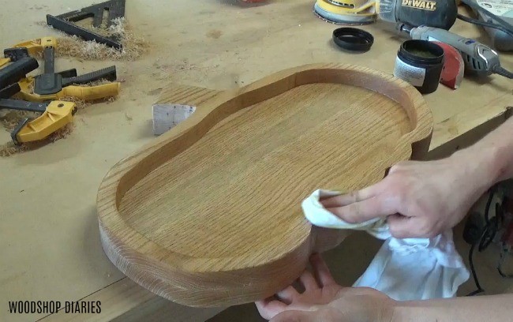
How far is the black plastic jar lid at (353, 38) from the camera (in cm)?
108.6
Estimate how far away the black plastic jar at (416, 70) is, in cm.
92.2
